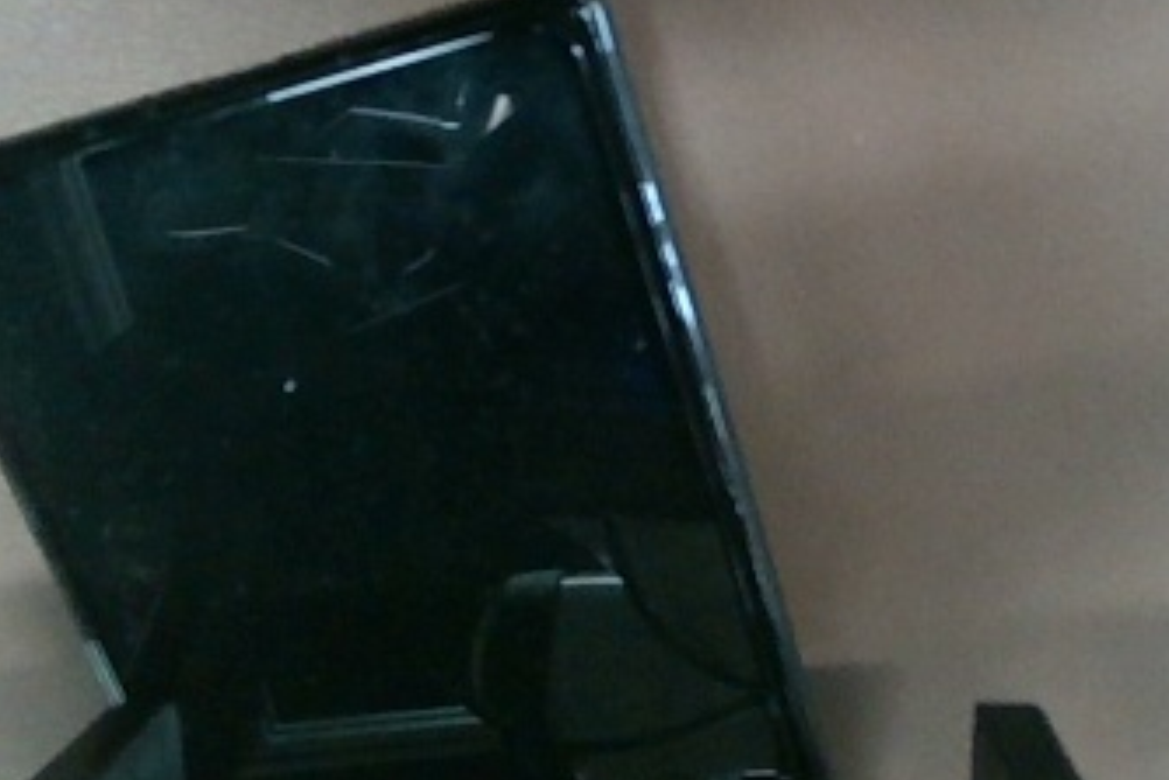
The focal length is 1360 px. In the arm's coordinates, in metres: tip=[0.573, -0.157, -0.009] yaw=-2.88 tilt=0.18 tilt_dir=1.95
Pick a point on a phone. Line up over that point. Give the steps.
Phone: at (323, 337)
Spot straight below the gripper: (588, 732)
Error right in the image ≈ -0.024 m
Error up in the image ≈ 0.057 m
Image right, in the arm's axes = (cos(yaw), sin(yaw)) = (cos(-2.88), sin(-2.88)) = (-0.966, -0.259)
Image up, in the arm's axes = (-sin(yaw), cos(yaw)) = (0.259, -0.966)
Move = error right × image right + error up × image up = -0.024 × (-0.966, -0.259) + 0.057 × (0.259, -0.966) = (0.038, -0.049) m
Target = tip + move = (0.573, -0.157) + (0.038, -0.049) = (0.611, -0.206) m
Distance to move = √(0.038² + (-0.049)²) = 0.062 m
Lined up to begin with (within 0.02 m)? 0.062 ≥ 0.02, so no
